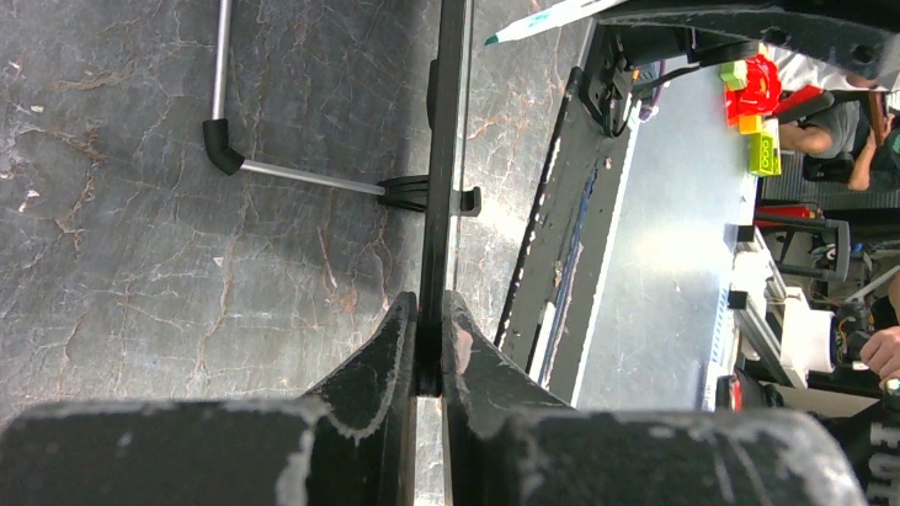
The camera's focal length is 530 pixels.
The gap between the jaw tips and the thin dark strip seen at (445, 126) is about 54 millimeters.
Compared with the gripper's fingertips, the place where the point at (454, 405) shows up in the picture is lower.
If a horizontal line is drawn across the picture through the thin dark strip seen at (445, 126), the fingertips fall below it.
